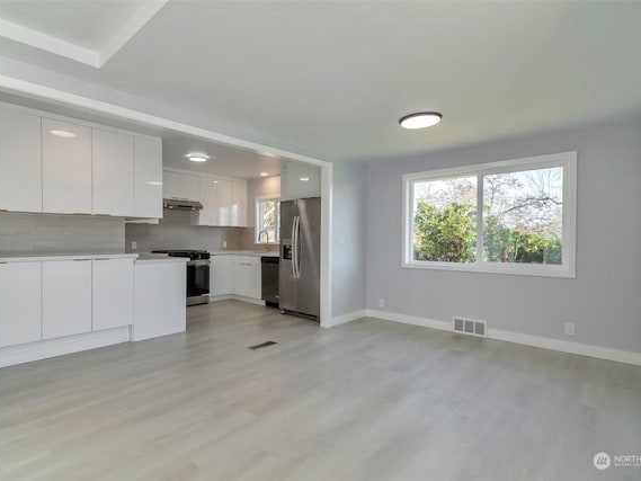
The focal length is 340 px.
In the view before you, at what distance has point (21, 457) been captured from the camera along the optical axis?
5.97 ft

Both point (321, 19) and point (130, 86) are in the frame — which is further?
point (130, 86)

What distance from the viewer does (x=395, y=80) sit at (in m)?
2.51

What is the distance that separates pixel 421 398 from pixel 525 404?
743mm

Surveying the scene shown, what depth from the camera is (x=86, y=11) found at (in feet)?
6.30

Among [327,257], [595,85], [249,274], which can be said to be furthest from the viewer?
[249,274]

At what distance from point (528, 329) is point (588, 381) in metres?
1.01

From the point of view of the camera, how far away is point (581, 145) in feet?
11.8

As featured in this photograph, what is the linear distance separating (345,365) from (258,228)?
4.47 metres

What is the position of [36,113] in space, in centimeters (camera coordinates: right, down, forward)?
(-271, -121, 316)

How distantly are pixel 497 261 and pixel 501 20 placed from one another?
306 cm

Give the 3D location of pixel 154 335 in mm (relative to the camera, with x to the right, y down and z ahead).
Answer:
(-1988, 1134, 3991)

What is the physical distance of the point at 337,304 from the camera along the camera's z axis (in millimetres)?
4843

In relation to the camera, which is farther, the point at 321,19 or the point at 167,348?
the point at 167,348

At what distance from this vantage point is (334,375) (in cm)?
299

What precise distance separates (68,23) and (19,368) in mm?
2939

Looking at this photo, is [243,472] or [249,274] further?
[249,274]

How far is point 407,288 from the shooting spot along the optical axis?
4.91 metres

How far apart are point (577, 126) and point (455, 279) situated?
2143 mm

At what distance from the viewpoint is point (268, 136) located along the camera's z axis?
3.89 meters

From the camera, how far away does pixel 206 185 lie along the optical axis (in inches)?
254

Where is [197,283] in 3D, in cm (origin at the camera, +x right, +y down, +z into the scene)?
(-218, 76, 591)

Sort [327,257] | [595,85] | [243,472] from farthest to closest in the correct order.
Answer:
1. [327,257]
2. [595,85]
3. [243,472]
